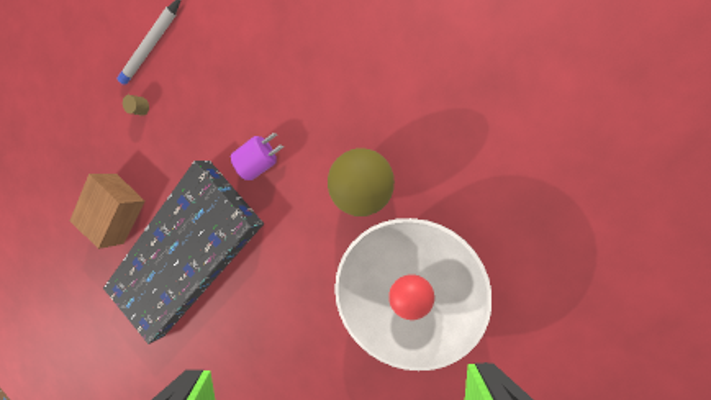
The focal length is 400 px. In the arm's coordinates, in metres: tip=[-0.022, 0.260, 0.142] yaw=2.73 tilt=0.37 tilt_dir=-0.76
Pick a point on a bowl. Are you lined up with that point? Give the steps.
Bowl: at (430, 261)
Where the gripper would land: (451, 234)
Offset right in the image ~ -0.021 m
Offset up in the image ~ -0.031 m
Image right, in the arm's axes = (cos(yaw), sin(yaw)) = (cos(2.73), sin(2.73)) = (-0.916, 0.400)
Image up, in the arm's axes = (-sin(yaw), cos(yaw)) = (-0.400, -0.916)
Move = offset right * image right + offset up * image up = -0.021 * (-0.916, 0.400) + (-0.031) * (-0.400, -0.916) = (0.032, 0.020) m
Target = tip + move = (-0.022, 0.260) + (0.032, 0.020) = (0.010, 0.280) m
Distance to move = sqrt(0.032**2 + 0.020**2) = 0.038 m
Lined up (within 0.02 m)? 0.038 >= 0.02, so no
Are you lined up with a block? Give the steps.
Block: at (107, 210)
Where the gripper would land: (451, 234)
Offset right in the image ~ -0.370 m
Offset up in the image ~ 0.011 m
Image right, in the arm's axes = (cos(yaw), sin(yaw)) = (cos(2.73), sin(2.73)) = (-0.916, 0.400)
Image up, in the arm's axes = (-sin(yaw), cos(yaw)) = (-0.400, -0.916)
Move = offset right * image right + offset up * image up = -0.370 * (-0.916, 0.400) + 0.011 * (-0.400, -0.916) = (0.335, -0.158) m
Target = tip + move = (-0.022, 0.260) + (0.335, -0.158) = (0.313, 0.102) m
Distance to move = sqrt(0.335**2 + (-0.158)**2) = 0.370 m
Lined up (within 0.02 m)? 0.370 >= 0.02, so no
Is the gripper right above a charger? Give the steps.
Charger: at (254, 158)
Where the gripper would land: (451, 234)
Offset right in the image ~ -0.183 m
Offset up in the image ~ 0.062 m
Image right, in the arm's axes = (cos(yaw), sin(yaw)) = (cos(2.73), sin(2.73)) = (-0.916, 0.400)
Image up, in the arm's axes = (-sin(yaw), cos(yaw)) = (-0.400, -0.916)
Move = offset right * image right + offset up * image up = -0.183 * (-0.916, 0.400) + 0.062 * (-0.400, -0.916) = (0.143, -0.130) m
Target = tip + move = (-0.022, 0.260) + (0.143, -0.130) = (0.121, 0.130) m
Distance to move = sqrt(0.143**2 + (-0.130)**2) = 0.193 m
Lined up (within 0.02 m)? 0.193 >= 0.02, so no
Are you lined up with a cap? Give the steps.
Cap: at (135, 105)
Where the gripper would land: (451, 234)
Offset right in the image ~ -0.329 m
Offset up in the image ~ 0.119 m
Image right, in the arm's axes = (cos(yaw), sin(yaw)) = (cos(2.73), sin(2.73)) = (-0.916, 0.400)
Image up, in the arm's axes = (-sin(yaw), cos(yaw)) = (-0.400, -0.916)
Move = offset right * image right + offset up * image up = -0.329 * (-0.916, 0.400) + 0.119 * (-0.400, -0.916) = (0.254, -0.241) m
Target = tip + move = (-0.022, 0.260) + (0.254, -0.241) = (0.232, 0.019) m
Distance to move = sqrt(0.254**2 + (-0.241)**2) = 0.350 m
Lined up (within 0.02 m)? 0.350 >= 0.02, so no
